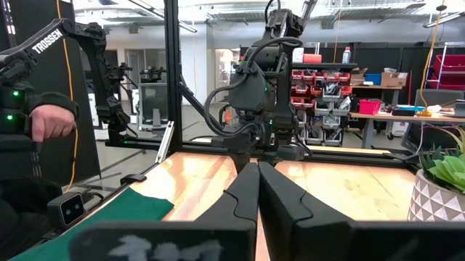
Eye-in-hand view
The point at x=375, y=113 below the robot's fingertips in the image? no
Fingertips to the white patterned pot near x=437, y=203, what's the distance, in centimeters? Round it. 32 centimeters
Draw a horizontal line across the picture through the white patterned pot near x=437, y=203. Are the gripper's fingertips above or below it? above
